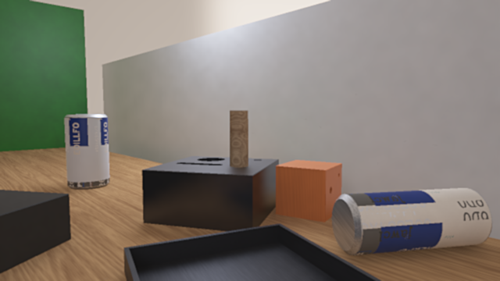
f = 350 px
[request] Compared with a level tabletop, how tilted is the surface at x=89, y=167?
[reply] 90 degrees.
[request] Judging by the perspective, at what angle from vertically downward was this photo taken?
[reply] 85 degrees.
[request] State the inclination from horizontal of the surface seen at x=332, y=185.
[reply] 88 degrees.
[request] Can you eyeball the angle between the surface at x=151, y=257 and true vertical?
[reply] 0 degrees.
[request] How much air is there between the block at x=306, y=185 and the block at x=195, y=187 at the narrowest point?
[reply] 7 millimeters.
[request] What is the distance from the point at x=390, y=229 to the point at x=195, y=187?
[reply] 197 millimeters.
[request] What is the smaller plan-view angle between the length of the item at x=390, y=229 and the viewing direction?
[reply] 79 degrees.
